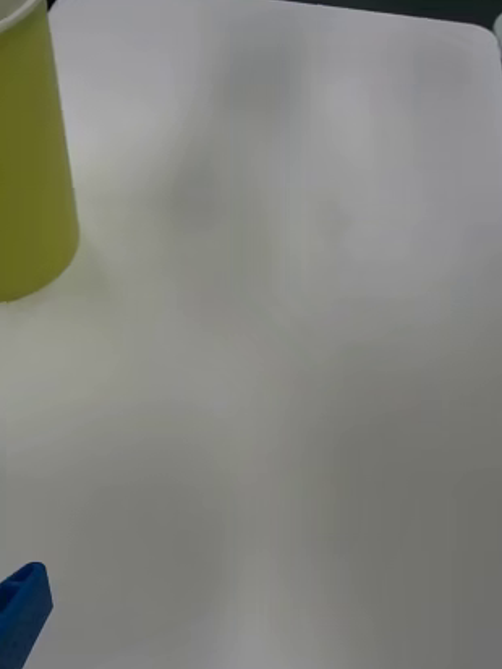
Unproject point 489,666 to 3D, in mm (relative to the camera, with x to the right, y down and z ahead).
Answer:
(156, 216, 386)

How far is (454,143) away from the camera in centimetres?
74.3

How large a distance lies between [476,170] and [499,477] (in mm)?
380

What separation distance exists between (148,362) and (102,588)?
19.1cm

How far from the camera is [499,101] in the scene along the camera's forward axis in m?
0.801

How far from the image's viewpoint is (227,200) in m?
0.671

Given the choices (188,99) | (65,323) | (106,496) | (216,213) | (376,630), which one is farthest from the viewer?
(188,99)

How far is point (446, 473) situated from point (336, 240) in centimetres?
26.4

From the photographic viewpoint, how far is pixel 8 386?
52.1 cm

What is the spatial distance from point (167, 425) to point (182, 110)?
0.422 metres

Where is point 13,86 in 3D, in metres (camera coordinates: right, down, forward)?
(-0.157, -0.163, 0.449)

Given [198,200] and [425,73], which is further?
[425,73]

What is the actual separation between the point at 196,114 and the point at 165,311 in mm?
299

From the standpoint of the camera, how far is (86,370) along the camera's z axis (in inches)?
21.01

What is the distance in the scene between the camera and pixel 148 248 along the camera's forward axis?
0.623m

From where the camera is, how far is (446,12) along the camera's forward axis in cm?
257.6

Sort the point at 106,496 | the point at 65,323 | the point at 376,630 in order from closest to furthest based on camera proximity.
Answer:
the point at 376,630
the point at 106,496
the point at 65,323

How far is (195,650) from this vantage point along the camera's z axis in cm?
39.4

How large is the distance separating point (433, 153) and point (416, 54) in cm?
21.3

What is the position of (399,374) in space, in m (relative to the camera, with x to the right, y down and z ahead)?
(0.126, 0.035, 0.534)

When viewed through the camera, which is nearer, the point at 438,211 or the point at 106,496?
the point at 106,496

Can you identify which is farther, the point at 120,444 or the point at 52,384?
the point at 52,384

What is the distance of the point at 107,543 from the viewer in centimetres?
43.9
